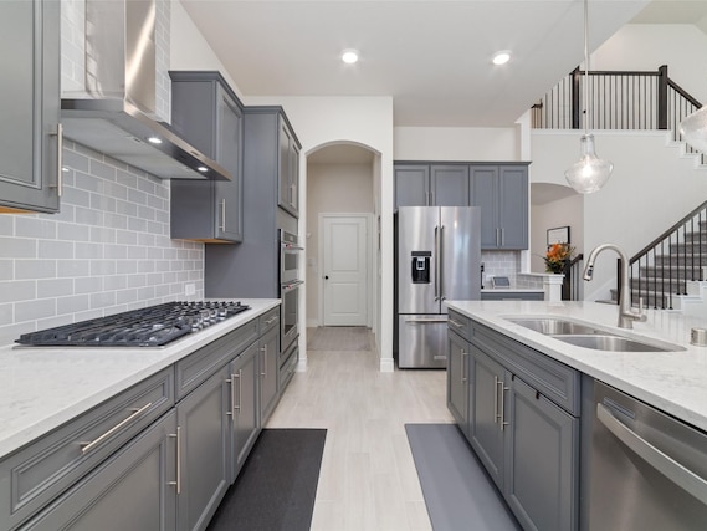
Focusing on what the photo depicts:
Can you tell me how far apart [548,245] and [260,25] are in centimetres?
629

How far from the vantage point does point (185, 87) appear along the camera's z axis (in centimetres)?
236

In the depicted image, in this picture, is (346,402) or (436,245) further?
(436,245)

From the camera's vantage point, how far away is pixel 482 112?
4.43 m

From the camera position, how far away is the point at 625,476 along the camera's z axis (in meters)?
0.94

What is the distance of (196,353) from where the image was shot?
1.40 meters

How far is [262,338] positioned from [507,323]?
62.4 inches

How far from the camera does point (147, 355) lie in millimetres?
1166

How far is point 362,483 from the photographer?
195 centimetres

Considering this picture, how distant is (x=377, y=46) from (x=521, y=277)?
339cm

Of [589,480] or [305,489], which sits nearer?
[589,480]

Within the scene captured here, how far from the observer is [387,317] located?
4056 mm

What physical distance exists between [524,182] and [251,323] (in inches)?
162

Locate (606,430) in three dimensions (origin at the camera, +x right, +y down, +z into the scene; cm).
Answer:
(76, 50, 102)

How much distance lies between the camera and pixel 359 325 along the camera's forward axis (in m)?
6.66

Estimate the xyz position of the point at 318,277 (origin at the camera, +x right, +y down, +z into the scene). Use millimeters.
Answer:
(-674, 241, 6669)

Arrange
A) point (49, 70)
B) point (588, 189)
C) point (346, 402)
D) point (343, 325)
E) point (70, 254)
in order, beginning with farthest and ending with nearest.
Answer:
point (343, 325), point (346, 402), point (588, 189), point (70, 254), point (49, 70)

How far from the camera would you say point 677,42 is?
6.56m

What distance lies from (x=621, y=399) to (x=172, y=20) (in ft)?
11.0

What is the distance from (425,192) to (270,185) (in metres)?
2.32

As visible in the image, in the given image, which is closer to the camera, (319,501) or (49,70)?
(49,70)

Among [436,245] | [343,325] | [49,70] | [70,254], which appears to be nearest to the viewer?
[49,70]

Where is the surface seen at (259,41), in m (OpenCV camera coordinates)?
(-0.83, -1.96, 3.00)
